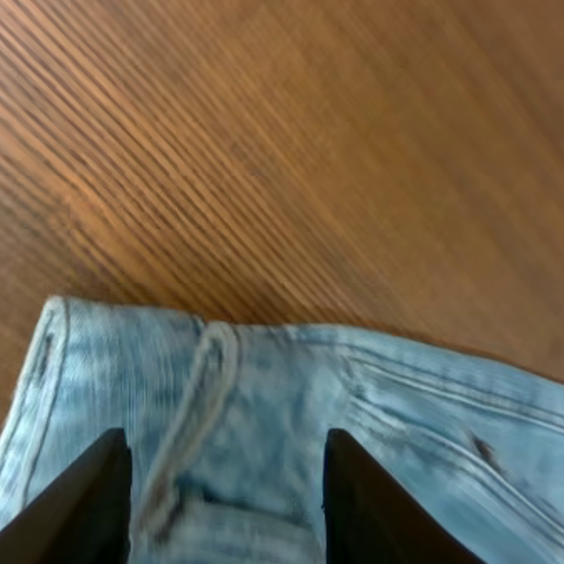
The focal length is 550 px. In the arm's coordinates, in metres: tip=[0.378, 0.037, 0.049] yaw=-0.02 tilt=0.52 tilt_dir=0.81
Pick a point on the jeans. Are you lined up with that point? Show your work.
Jeans: pixel (559, 479)
Spot straight below the gripper: (151, 371)
Offset right in the picture ≈ 0.166 m
Offset up in the picture ≈ -0.061 m
Picture right, in the arm's axes = (cos(yaw), sin(yaw)) = (cos(-0.02), sin(-0.02)) = (1.000, -0.020)
Picture up, in the arm's axes = (-sin(yaw), cos(yaw)) = (0.020, 1.000)
Move = offset right * picture right + offset up * picture up = 0.166 * (1.000, -0.020) + (-0.061) * (0.020, 1.000) = (0.165, -0.064) m
New position = tip + move = (0.378, 0.037) + (0.165, -0.064) = (0.543, -0.027) m
Length of the move = sqrt(0.165^2 + (-0.064)^2) = 0.177 m
Lined up (within 0.02 m)? 0.177 >= 0.02, so no
